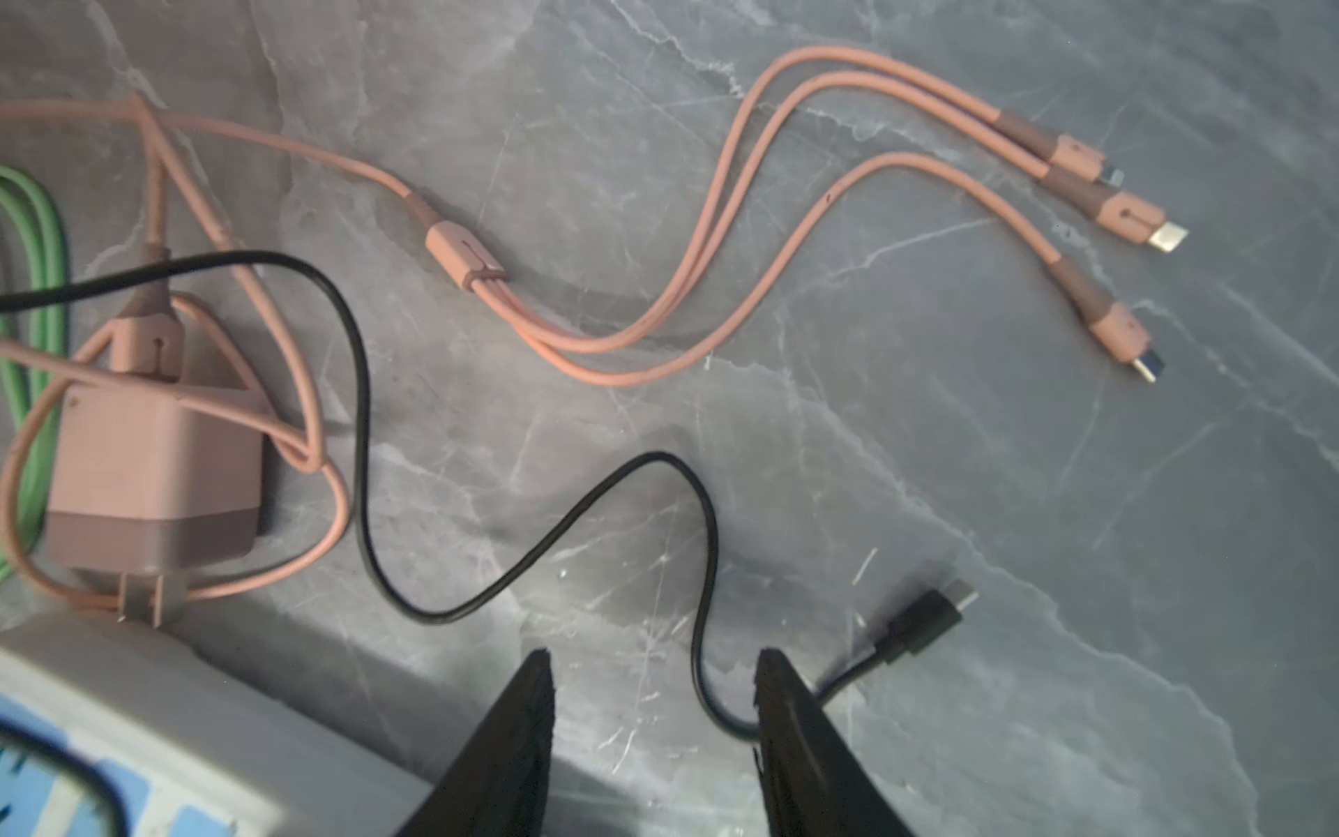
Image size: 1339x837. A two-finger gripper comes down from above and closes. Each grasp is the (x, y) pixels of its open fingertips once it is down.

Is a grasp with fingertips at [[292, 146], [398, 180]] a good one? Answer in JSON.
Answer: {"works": true}

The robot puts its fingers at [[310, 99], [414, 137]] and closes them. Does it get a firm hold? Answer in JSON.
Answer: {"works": false, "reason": "misses"}

